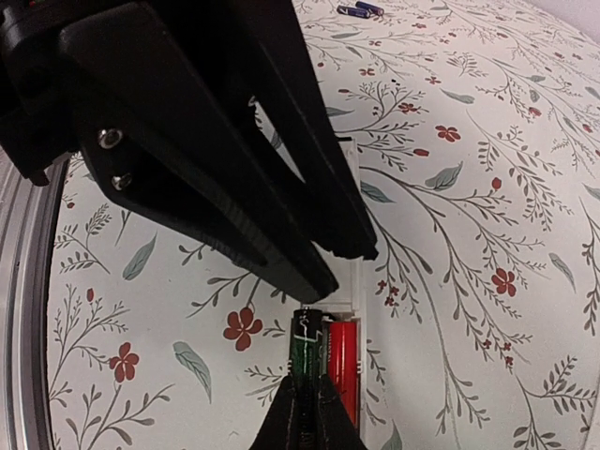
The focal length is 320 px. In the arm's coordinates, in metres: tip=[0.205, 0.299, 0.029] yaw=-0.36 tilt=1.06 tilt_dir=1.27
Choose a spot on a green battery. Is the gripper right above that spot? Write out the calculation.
Green battery: at (307, 322)
Going straight down, the gripper lands at: (305, 386)
Error right in the picture ≈ 0.001 m
Error up in the picture ≈ 0.022 m
Picture right, in the arm's axes = (cos(yaw), sin(yaw)) = (cos(-0.36), sin(-0.36)) = (0.936, -0.352)
Picture up, in the arm's axes = (-sin(yaw), cos(yaw)) = (0.352, 0.936)
Move = error right × picture right + error up × picture up = 0.001 × (0.936, -0.352) + 0.022 × (0.352, 0.936) = (0.009, 0.020) m
Goal = tip + move = (0.205, 0.299) + (0.009, 0.020) = (0.214, 0.319) m
Distance to move = √(0.009² + 0.020²) = 0.022 m
Lined up (within 0.02 m)? 0.022 ≥ 0.02, so no
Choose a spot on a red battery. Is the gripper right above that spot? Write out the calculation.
Red battery: at (342, 366)
Going straight down, the gripper lands at: (305, 386)
Error right in the picture ≈ 0.012 m
Error up in the picture ≈ 0.008 m
Picture right, in the arm's axes = (cos(yaw), sin(yaw)) = (cos(-0.36), sin(-0.36)) = (0.936, -0.352)
Picture up, in the arm's axes = (-sin(yaw), cos(yaw)) = (0.352, 0.936)
Move = error right × picture right + error up × picture up = 0.012 × (0.936, -0.352) + 0.008 × (0.352, 0.936) = (0.014, 0.003) m
Goal = tip + move = (0.205, 0.299) + (0.014, 0.003) = (0.219, 0.302) m
Distance to move = √(0.014² + 0.003²) = 0.014 m
Lined up (within 0.02 m)? 0.014 < 0.02, so yes
